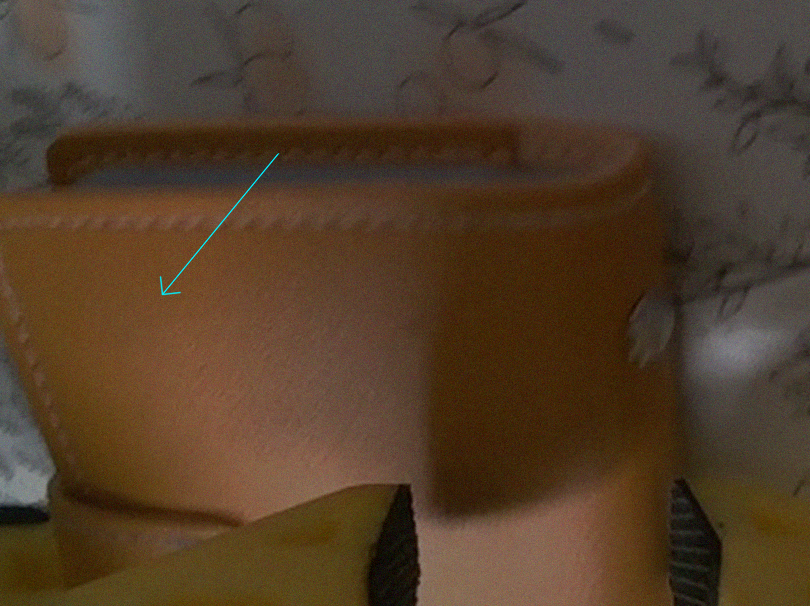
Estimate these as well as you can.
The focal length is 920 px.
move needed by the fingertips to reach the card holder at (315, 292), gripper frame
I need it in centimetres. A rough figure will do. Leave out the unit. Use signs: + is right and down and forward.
-2, -2, 1

